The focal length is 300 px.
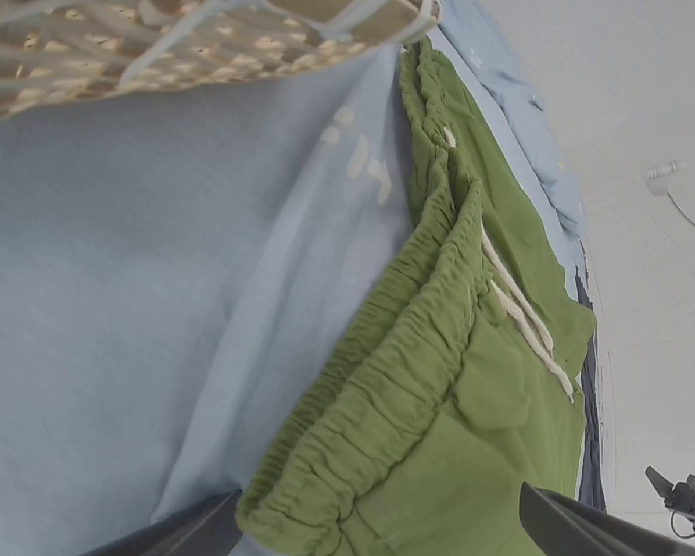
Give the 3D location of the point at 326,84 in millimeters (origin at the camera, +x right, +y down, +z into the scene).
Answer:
(-13, -103, 152)

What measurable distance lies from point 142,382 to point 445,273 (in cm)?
9.8

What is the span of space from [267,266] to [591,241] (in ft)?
4.595

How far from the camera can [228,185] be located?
0.332 ft

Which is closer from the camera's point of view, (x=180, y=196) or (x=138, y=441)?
(x=138, y=441)

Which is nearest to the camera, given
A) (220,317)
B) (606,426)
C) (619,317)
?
(220,317)

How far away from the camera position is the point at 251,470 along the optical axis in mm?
75

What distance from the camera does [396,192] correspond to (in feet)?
0.547

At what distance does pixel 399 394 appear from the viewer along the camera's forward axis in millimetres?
86

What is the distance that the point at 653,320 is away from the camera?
0.702 m

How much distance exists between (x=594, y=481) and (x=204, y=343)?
750mm

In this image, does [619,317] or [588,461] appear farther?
[619,317]

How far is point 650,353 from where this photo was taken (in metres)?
0.664

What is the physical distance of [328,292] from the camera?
0.377ft

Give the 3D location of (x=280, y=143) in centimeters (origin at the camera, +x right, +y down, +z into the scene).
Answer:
(-2.7, -5.5, 12.1)

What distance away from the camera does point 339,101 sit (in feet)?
0.506

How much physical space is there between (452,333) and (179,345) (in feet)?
0.280

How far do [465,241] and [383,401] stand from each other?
0.071 m

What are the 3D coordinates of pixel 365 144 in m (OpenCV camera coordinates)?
(0.008, -0.071, 0.157)

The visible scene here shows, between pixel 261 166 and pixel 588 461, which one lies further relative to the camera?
pixel 588 461

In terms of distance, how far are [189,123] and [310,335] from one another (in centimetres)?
8.6

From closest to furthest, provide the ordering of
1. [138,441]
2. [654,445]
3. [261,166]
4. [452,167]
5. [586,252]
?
[138,441], [261,166], [452,167], [654,445], [586,252]

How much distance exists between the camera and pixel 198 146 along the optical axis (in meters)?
0.097
